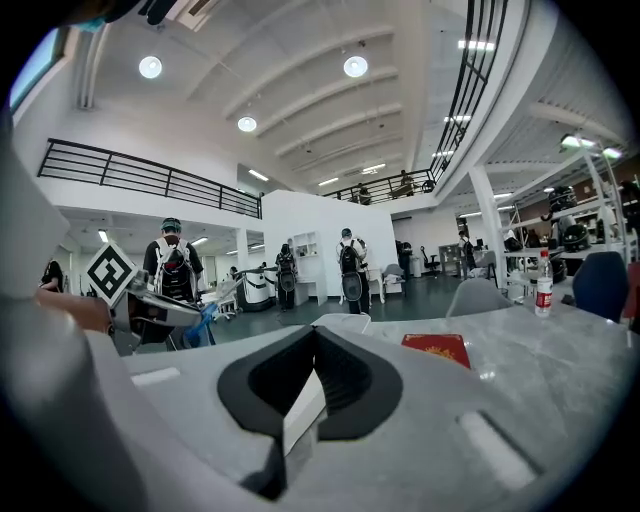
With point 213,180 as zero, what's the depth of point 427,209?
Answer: by 3.2 feet
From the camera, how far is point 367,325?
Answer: Looks like 1.5 feet.
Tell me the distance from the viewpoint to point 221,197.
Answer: About 12.5 feet from the camera.
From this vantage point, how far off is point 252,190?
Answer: Maybe 19.8 feet.
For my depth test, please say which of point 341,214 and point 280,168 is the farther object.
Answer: The more distant is point 280,168.
